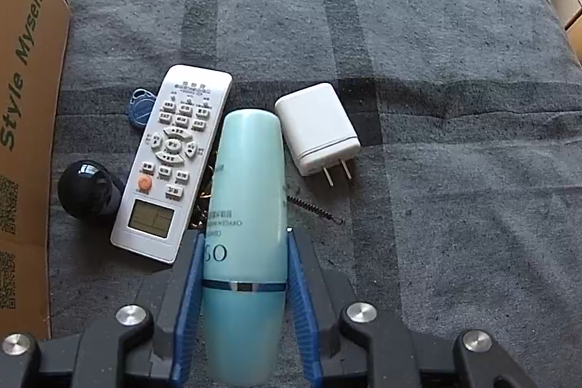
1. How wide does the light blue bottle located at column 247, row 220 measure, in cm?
2 cm
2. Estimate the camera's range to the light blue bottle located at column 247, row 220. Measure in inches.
4 in
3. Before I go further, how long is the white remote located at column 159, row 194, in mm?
132 mm
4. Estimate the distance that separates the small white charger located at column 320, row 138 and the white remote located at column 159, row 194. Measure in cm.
11 cm
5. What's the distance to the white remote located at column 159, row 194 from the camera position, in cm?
24 cm
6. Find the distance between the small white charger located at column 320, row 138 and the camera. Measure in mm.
241 mm
